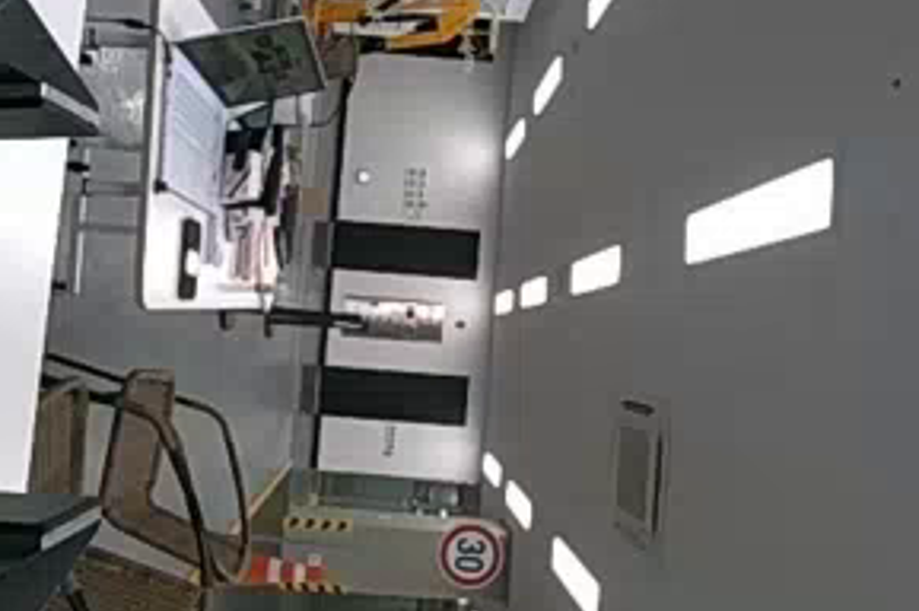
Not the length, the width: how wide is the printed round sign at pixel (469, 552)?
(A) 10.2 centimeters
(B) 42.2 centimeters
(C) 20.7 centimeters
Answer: (B) 42.2 centimeters
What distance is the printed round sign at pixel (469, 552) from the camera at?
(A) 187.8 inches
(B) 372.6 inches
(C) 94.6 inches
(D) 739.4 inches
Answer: (A) 187.8 inches
